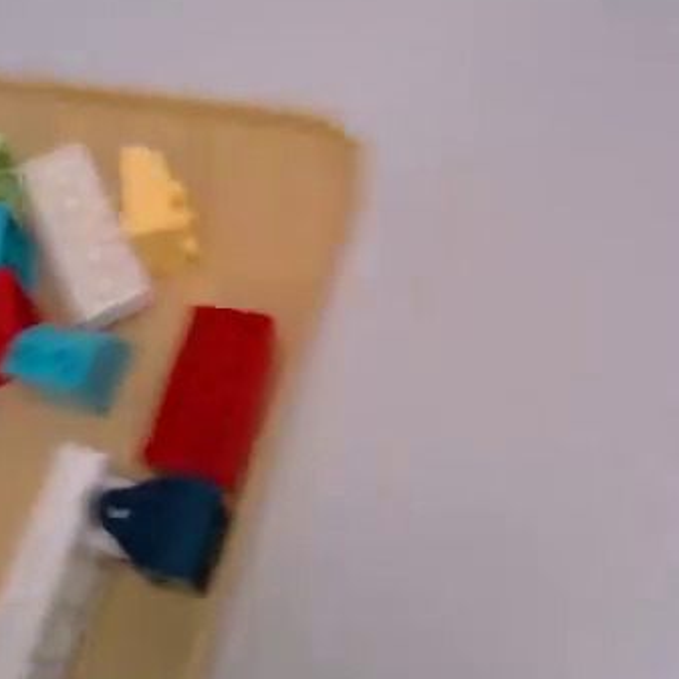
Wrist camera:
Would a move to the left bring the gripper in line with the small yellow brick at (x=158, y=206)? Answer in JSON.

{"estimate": true}

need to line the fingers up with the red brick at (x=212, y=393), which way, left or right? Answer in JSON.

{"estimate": "left"}

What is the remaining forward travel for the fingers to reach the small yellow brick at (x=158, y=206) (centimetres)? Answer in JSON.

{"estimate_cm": 23.6}

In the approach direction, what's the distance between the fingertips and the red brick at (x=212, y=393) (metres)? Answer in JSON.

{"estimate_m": 0.173}

